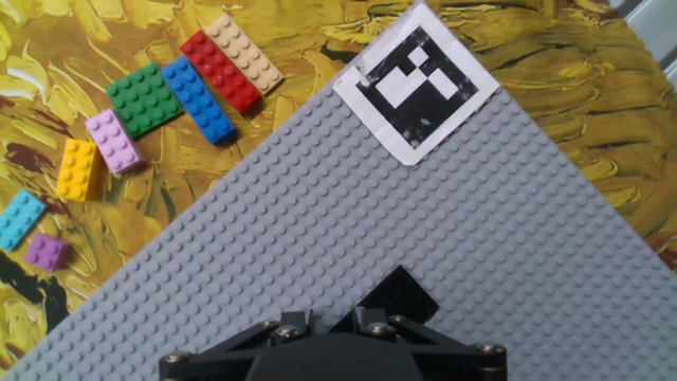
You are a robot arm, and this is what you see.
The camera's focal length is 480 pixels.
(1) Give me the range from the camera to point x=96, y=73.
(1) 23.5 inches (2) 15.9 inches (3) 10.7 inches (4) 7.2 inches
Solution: 3
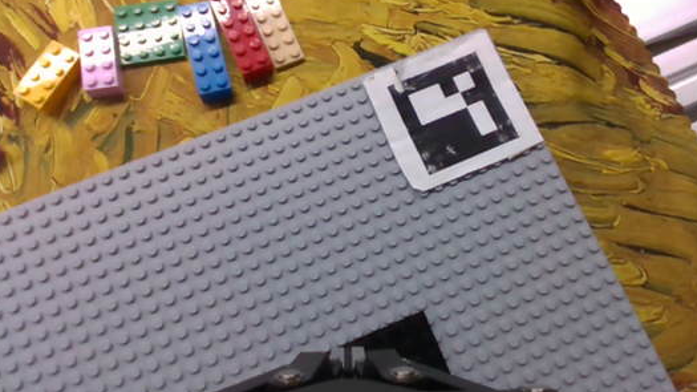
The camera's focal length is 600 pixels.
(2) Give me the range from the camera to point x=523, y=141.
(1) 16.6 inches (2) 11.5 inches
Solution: 2
